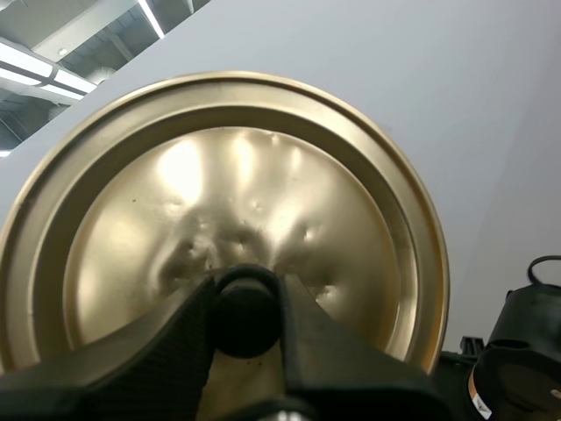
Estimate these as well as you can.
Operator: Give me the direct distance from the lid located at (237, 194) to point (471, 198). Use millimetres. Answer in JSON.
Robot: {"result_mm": 458}
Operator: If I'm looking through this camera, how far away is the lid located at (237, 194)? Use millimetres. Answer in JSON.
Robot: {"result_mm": 165}
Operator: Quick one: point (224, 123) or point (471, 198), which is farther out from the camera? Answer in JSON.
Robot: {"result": "point (471, 198)"}
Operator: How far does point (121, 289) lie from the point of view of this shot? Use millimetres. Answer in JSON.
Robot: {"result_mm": 155}
